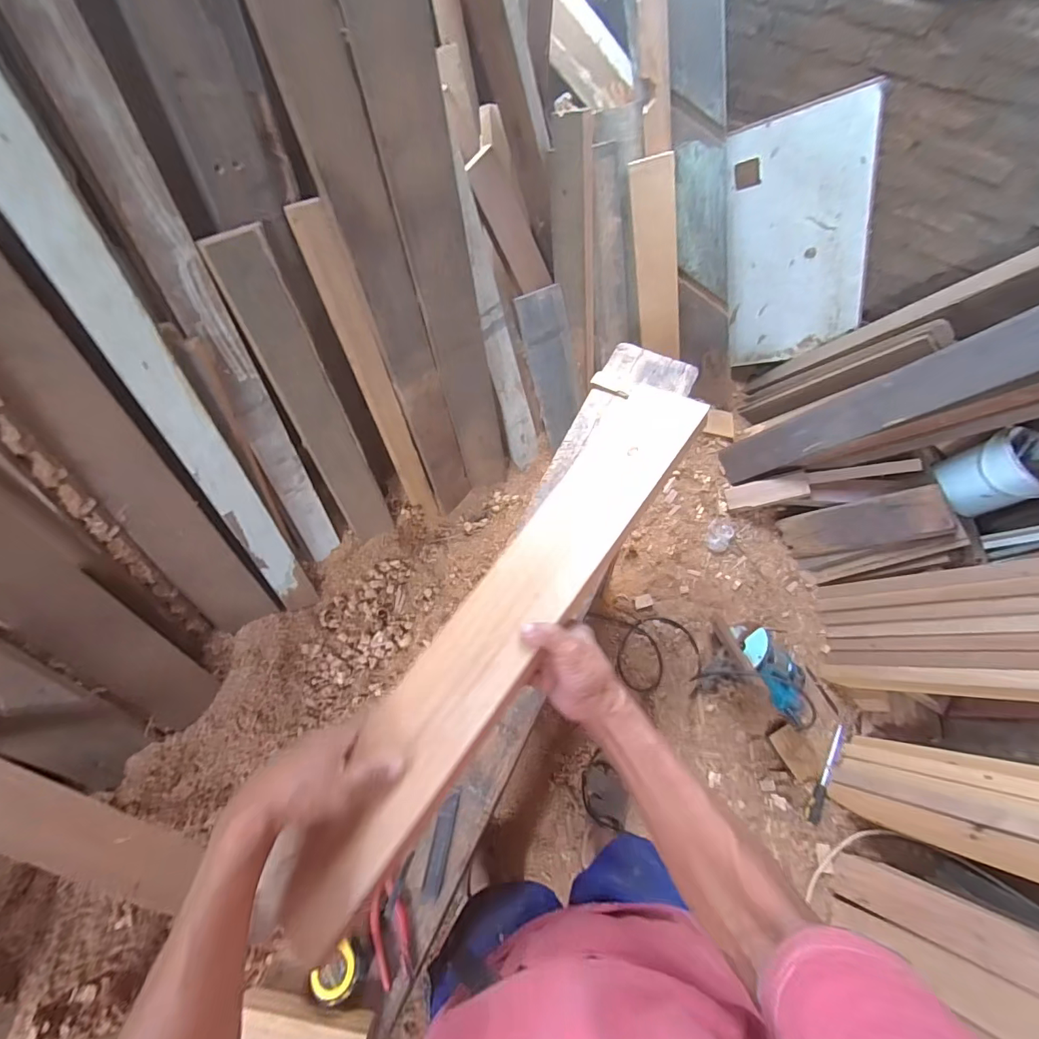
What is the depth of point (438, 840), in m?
0.65
